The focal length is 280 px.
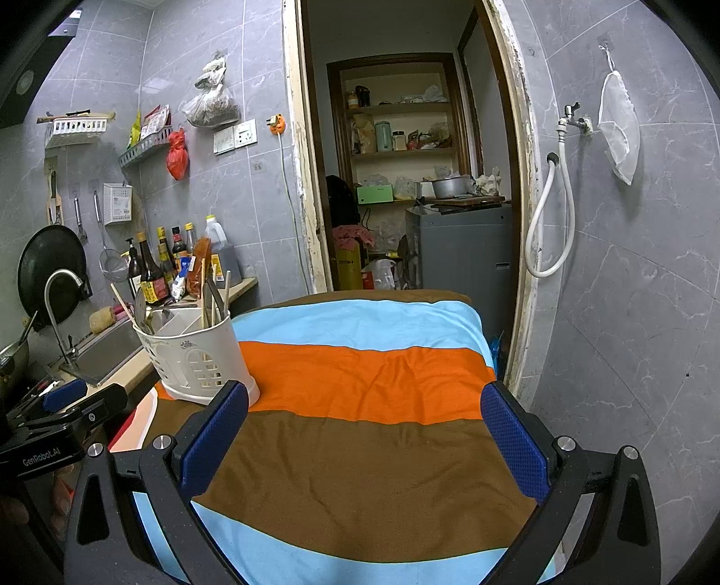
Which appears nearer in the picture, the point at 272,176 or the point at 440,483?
the point at 440,483

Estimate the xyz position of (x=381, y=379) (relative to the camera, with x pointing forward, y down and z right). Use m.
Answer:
(0.367, 0.104, 0.027)

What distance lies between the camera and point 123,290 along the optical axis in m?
0.78

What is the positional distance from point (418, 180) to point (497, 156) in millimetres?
760

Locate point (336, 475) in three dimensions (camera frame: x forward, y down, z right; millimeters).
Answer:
(226, 164, -24)

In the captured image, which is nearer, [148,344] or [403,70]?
[148,344]

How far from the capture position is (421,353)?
16.25 inches

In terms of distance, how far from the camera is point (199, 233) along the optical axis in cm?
88.7

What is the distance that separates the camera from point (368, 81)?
1658mm

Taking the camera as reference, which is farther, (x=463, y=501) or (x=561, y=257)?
(x=561, y=257)

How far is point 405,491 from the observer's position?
0.659 ft

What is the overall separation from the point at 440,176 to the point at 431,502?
2137 mm

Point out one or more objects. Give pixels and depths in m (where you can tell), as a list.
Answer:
- caddy [198,360]: 0.295 m
- tiled wall [630,293]

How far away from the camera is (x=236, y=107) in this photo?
681 mm

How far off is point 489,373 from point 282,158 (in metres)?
0.81

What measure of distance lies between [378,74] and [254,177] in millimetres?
1691

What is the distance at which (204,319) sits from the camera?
1.092ft

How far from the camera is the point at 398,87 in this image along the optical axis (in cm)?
165.2
